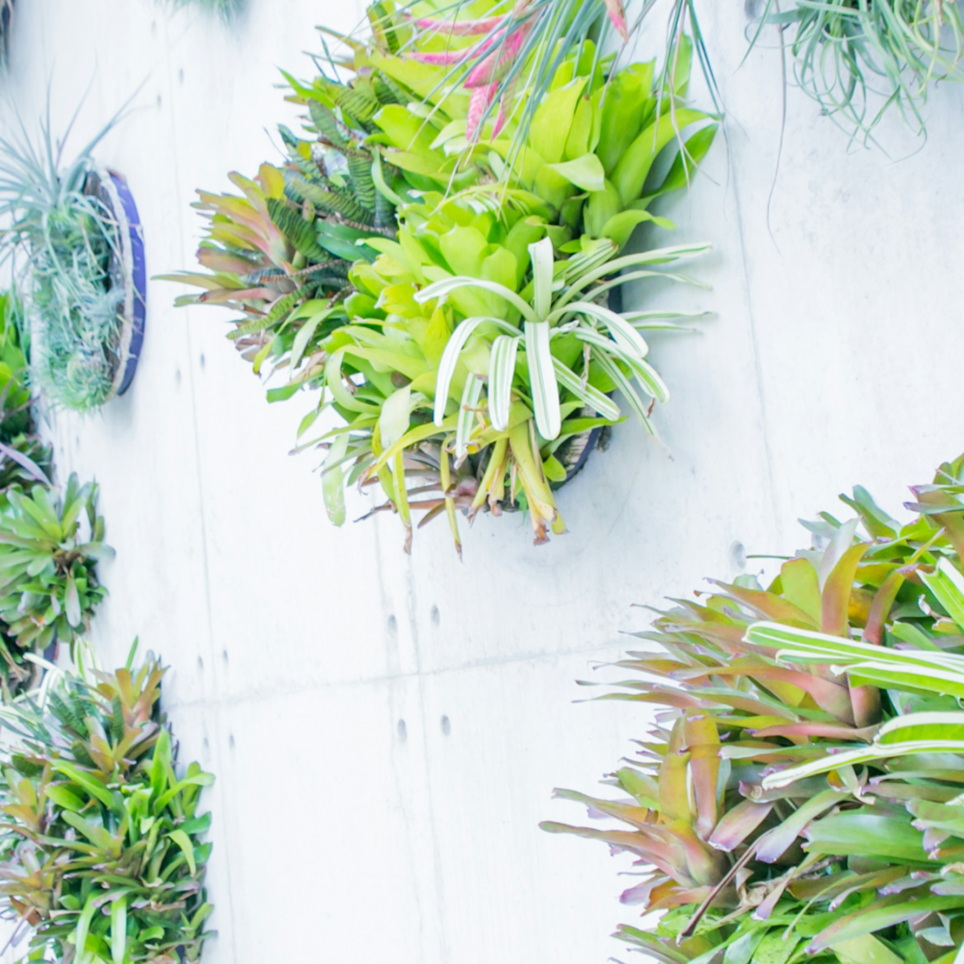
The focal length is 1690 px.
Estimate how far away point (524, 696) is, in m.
3.017
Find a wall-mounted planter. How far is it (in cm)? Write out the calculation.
Pixel: (130, 272)
Opposite edges: (117, 172), (127, 390)
Size in the image = √((127 − 117)² + (390 − 172)²) = 218 px
Real size ≈ 59.2 cm
Distance = focal length × real size / size in the image = 1690 × 59.2 / 218 = 458.9 cm
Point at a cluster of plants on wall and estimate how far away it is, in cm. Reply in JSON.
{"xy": [456, 262], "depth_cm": 254.4}
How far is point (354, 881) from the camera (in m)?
3.558
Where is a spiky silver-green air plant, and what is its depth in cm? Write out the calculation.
Pixel: (55, 253)
Opposite edges: (10, 112), (97, 407)
Size in the image = √((97 − 10)² + (407 − 112)²) = 308 px
Real size ≈ 87.5 cm
Distance = focal length × real size / size in the image = 1690 × 87.5 / 308 = 480.1 cm
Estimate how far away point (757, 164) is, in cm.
252.6
